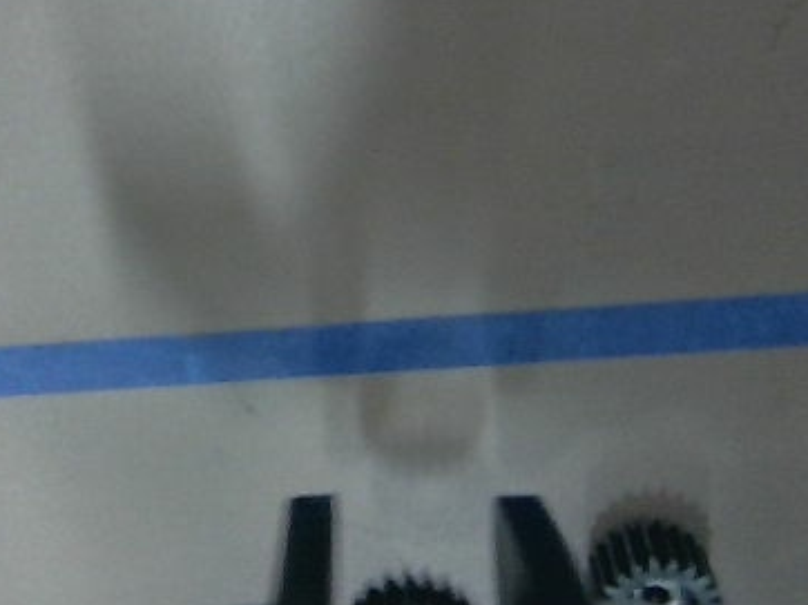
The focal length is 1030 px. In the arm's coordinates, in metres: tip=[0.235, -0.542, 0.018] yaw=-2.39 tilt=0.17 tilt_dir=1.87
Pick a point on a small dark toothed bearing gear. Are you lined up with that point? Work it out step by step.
Small dark toothed bearing gear: at (650, 565)
Going straight down, the gripper lands at: (416, 560)
Gap right in the picture ≈ 0.039 m
Gap up in the picture ≈ -0.014 m
Picture right, in the arm's axes = (cos(yaw), sin(yaw)) = (cos(-2.39), sin(-2.39)) = (-0.731, -0.683)
Picture up, in the arm's axes = (-sin(yaw), cos(yaw)) = (0.683, -0.731)
Move = gap right · picture right + gap up · picture up = 0.039 · (-0.731, -0.683) + (-0.014) · (0.683, -0.731) = (-0.038, -0.016) m
Goal = tip + move = (0.235, -0.542) + (-0.038, -0.016) = (0.197, -0.558) m
Distance to move = √((-0.038)² + (-0.016)²) = 0.041 m
Lined up (within 0.02 m)? 0.041 ≥ 0.02, so no
